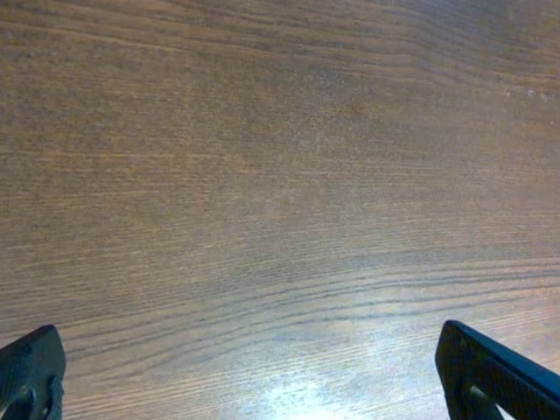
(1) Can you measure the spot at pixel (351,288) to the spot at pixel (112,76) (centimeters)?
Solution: 19.0
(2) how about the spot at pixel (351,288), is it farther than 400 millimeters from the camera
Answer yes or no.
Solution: No
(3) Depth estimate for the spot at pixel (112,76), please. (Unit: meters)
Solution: 0.177
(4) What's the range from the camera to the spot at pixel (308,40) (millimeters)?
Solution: 223
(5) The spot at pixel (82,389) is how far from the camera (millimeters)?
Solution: 185
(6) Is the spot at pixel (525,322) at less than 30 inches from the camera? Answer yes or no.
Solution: Yes
